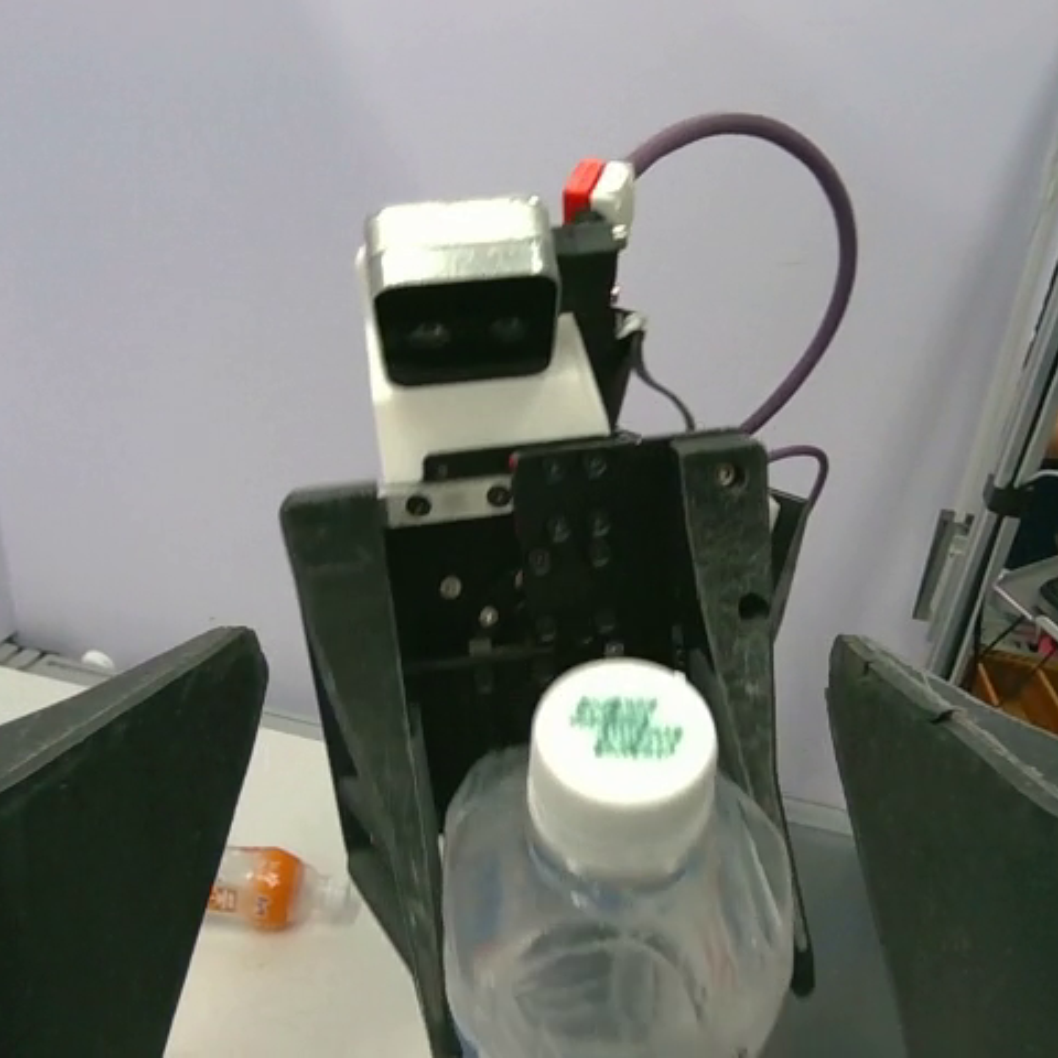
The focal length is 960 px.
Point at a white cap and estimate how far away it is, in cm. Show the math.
Pixel: (622, 743)
Edge pixels: (612, 876), (632, 659)
Span in the image = √((632 - 612)² + (876 - 659)²) = 218 px
True span ≈ 3.5 cm
Depth = focal length × true span / span in the image = 960 × 3.5 / 218 = 15.4 cm
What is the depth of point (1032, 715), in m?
1.210
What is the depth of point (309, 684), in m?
1.091
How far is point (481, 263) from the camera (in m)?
0.207
